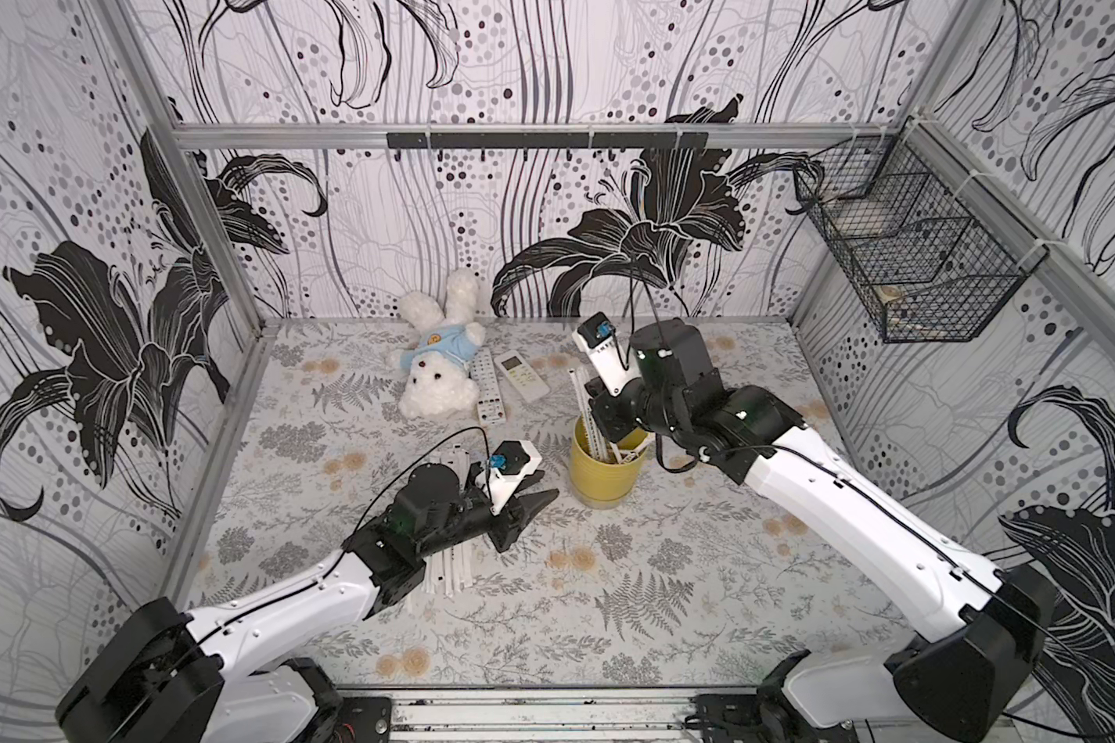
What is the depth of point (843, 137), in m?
0.946
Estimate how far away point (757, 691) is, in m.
0.687
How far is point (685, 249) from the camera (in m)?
1.154
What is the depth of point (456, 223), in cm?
110.0
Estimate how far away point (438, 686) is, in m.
0.798
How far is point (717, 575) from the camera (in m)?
0.887
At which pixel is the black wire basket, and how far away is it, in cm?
(923, 239), 90.7 cm
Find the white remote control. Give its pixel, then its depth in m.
(487, 401), 1.080 m
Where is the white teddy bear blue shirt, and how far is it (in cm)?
(440, 381), 102.2 cm
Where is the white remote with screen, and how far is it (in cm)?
(517, 371), 113.4 cm
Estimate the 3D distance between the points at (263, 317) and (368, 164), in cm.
45.9
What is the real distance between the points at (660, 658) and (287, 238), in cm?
97.2
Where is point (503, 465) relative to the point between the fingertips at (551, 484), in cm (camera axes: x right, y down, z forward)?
-6.5, -4.3, -11.4
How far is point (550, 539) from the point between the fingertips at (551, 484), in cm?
20.4
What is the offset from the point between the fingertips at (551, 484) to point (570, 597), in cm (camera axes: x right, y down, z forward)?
3.8, 19.1, 10.5
